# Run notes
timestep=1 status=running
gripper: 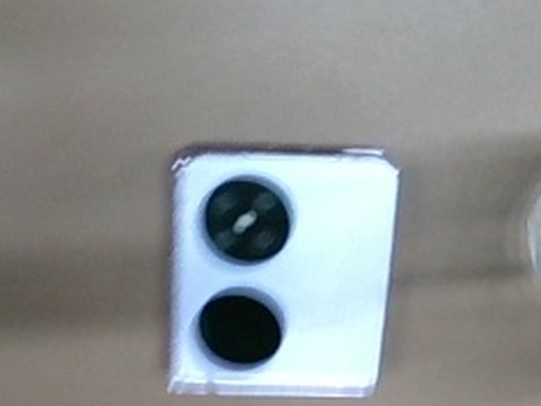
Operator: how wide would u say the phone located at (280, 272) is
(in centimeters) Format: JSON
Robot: {"answer_cm": 7.9}
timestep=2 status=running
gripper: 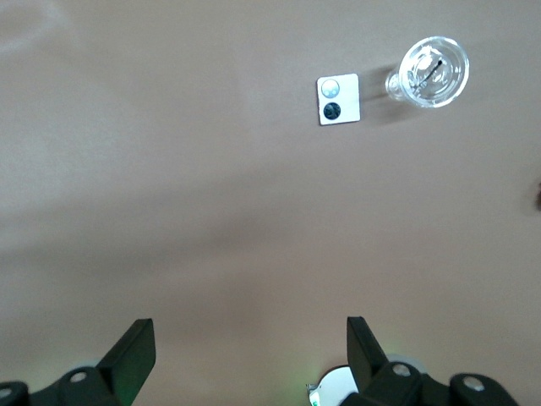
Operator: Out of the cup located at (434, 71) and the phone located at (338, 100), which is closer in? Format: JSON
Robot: {"answer": "cup"}
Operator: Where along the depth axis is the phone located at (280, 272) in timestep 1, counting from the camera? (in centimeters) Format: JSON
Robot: {"answer_cm": 31.7}
